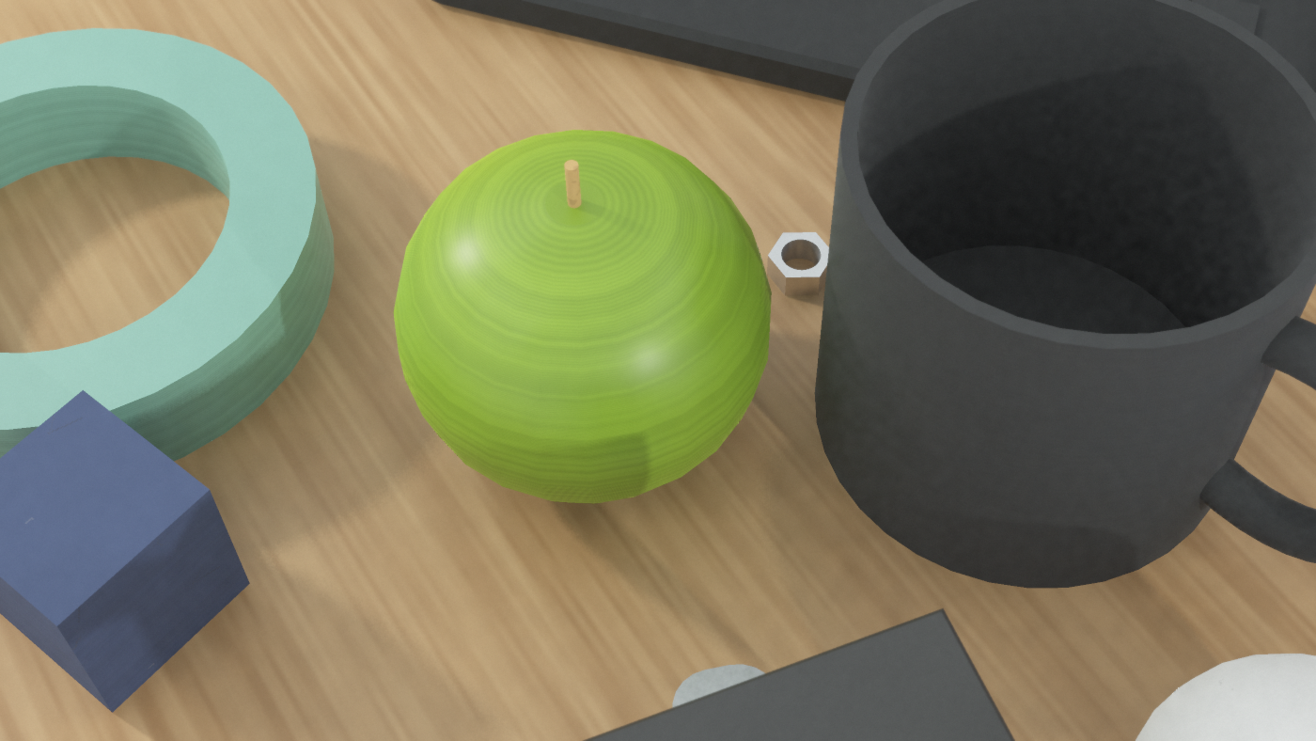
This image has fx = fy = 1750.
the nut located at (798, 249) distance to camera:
39.7 cm
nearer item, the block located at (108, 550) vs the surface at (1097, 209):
The block located at (108, 550)
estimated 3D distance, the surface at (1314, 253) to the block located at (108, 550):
21.7 cm
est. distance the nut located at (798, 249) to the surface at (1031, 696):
11.6 cm
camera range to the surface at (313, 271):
38.1 cm
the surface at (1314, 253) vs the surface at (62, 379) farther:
The surface at (62, 379)
